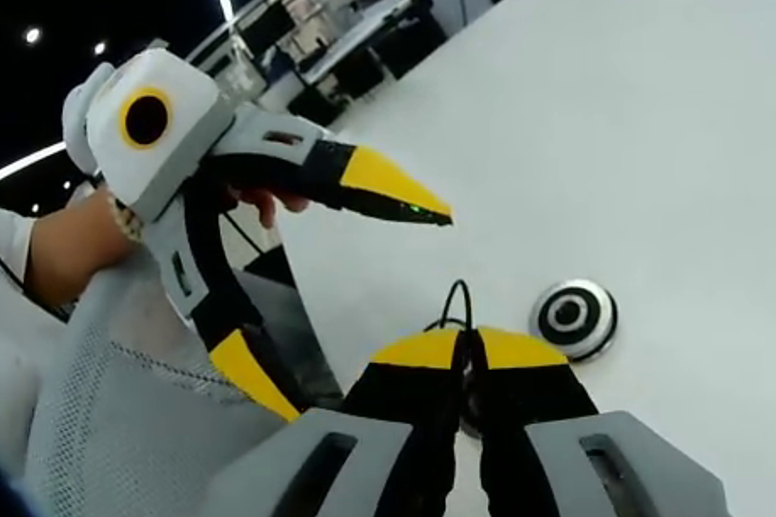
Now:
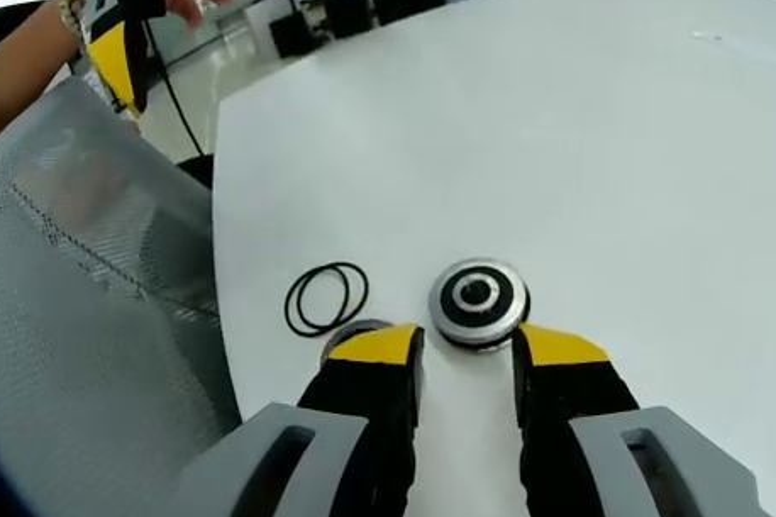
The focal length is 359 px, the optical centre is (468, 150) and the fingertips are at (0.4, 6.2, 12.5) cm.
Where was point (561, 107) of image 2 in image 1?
[588, 110]
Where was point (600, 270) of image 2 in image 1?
[669, 258]
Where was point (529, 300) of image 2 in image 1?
[615, 307]
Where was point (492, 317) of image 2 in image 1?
[586, 330]
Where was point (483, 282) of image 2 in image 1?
[572, 302]
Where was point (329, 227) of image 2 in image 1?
[418, 290]
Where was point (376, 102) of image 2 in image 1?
[420, 159]
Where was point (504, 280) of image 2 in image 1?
[588, 295]
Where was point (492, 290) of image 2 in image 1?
[581, 307]
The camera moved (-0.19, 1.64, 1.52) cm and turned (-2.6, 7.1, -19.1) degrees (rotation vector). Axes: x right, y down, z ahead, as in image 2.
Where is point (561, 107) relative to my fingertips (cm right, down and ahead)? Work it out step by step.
Same point in image 1: (588, 110)
Lens distortion: small
Without the rotation = (588, 110) rotated by (2.6, -7.1, 19.1) degrees = (550, 128)
Shift in y = 128 - 107 = 21 px
Pixels from centre = 128 - 150 = -22 px
Depth = (focal length * move down - pixels from centre * move ahead) / shift = (359 * 1.64 - (-22) * 1.52) / 21 = (588.76 - (-33.44)) / 21 = 622.2 / 21 = 29.6 cm
Right of the camera: about 7.9 cm
Down from the camera: about -3.6 cm
Offset = (right, down, depth) - fingertips = (7.9, -3.6, 29.6) - (0.4, 6.2, 12.5) = (7.5, -9.8, 17.1) cm
Would closing now pinch that exact spot? no
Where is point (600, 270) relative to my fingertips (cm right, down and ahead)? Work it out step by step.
Same point in image 1: (669, 258)
Lens distortion: too large to triangulate
Estimated depth: about 16.2 cm
Right of the camera: about 6.5 cm
Down from the camera: about 5.9 cm
Offset = (right, down, depth) - fingertips = (6.5, 5.9, 16.2) - (0.4, 6.2, 12.5) = (6.1, -0.3, 3.7) cm
Would closing now pinch that exact spot? no
